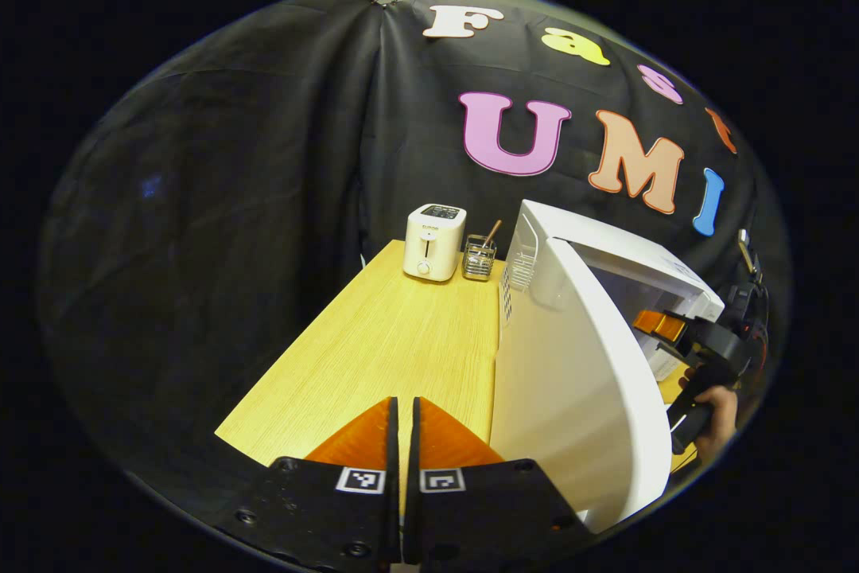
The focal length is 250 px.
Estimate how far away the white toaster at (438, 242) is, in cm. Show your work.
Physical span ≈ 12.3 cm
Edges: (406, 237), (460, 246)
Span in the image = √((460 - 406)² + (246 - 237)²) = 55 px
Distance = focal length × physical span / span in the image = 250 × 12.3 / 55 = 55.9 cm
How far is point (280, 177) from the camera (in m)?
0.421
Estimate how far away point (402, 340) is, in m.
0.419
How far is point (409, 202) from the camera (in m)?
0.760
